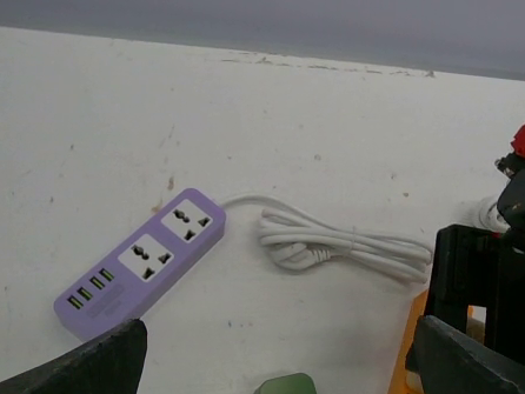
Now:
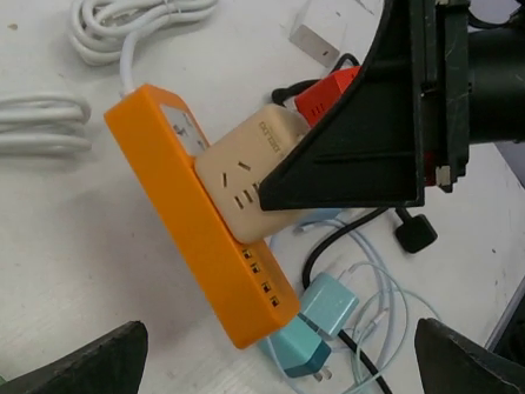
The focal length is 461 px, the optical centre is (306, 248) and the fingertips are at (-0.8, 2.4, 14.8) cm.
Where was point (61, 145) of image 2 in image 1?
[409, 274]
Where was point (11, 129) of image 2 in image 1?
[384, 255]
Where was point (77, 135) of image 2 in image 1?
[420, 271]
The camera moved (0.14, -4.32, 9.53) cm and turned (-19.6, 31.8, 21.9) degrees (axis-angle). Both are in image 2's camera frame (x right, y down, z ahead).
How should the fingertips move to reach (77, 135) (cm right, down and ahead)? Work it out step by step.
Same point in image 1: (420, 271)
Lens distortion: too large to triangulate
Depth by eye ≈ 33.6 cm
Right of the camera ≈ -16.9 cm
Down from the camera ≈ -8.3 cm
Offset = (right, down, depth) - fingertips = (-16.9, -8.3, 33.6) - (-0.8, 2.4, 14.8) = (-16.1, -10.7, 18.8) cm
Between the fingers? no
